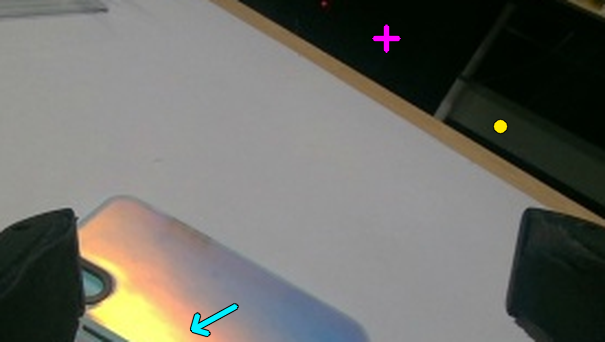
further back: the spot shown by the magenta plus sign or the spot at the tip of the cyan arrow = The spot shown by the magenta plus sign
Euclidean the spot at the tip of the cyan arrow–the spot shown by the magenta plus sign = 69 in
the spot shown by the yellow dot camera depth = 67 in
